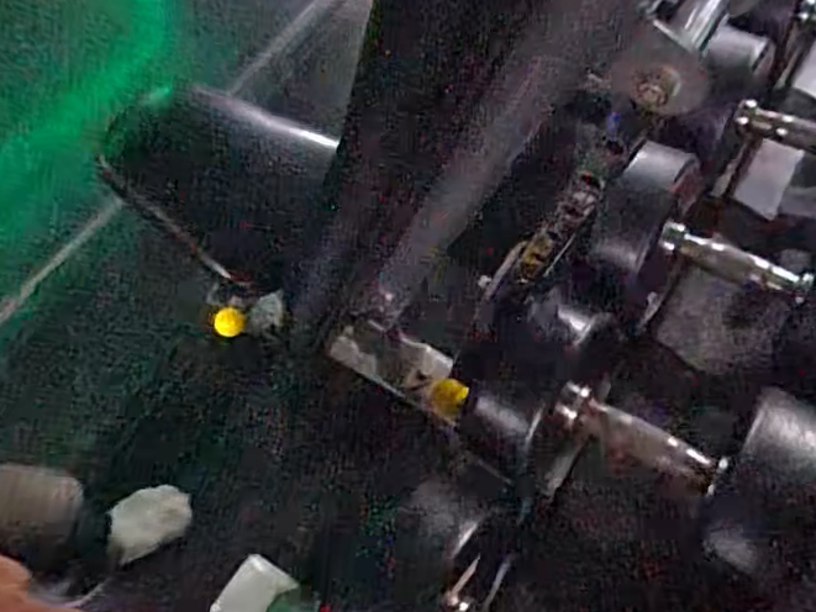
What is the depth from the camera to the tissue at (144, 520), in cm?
117.6
